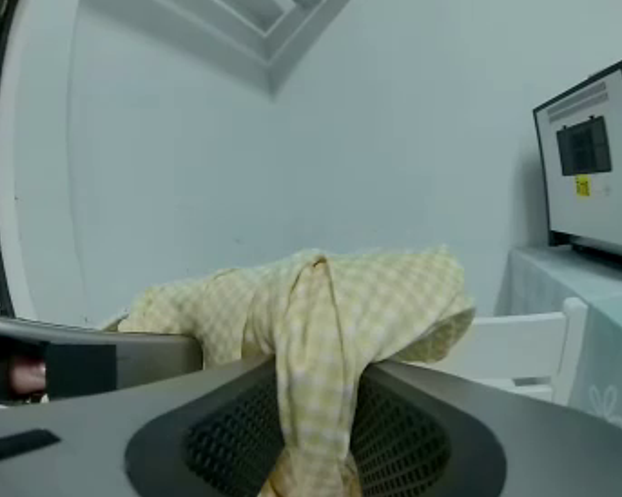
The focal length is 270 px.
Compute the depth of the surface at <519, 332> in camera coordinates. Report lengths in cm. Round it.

Depth: 31 cm.

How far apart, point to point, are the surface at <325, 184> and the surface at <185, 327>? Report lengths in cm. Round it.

roughly 110 cm

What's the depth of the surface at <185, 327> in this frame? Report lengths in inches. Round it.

Roughly 5 in from the viewpoint.

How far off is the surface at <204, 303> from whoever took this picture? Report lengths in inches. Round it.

I'd say 5 in.

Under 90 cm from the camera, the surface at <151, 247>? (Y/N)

Y.

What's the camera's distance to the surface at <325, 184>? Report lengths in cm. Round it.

118 cm or so.

